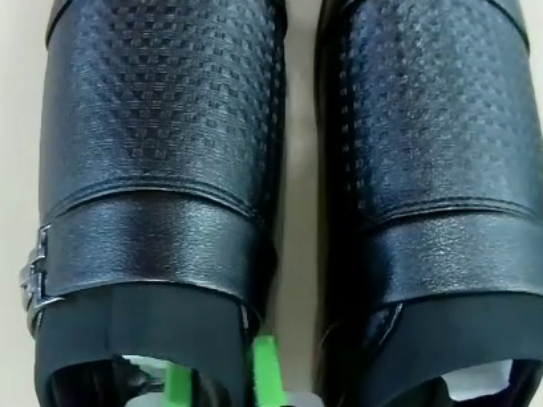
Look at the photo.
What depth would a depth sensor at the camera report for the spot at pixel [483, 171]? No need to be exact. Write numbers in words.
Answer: One hundred twenty-six millimetres
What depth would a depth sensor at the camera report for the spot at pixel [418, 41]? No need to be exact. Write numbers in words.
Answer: One hundred thirty-seven millimetres
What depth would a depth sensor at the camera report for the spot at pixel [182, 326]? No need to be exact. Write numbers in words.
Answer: One hundred four millimetres
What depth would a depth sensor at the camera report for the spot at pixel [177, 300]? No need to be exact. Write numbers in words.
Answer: One hundred six millimetres
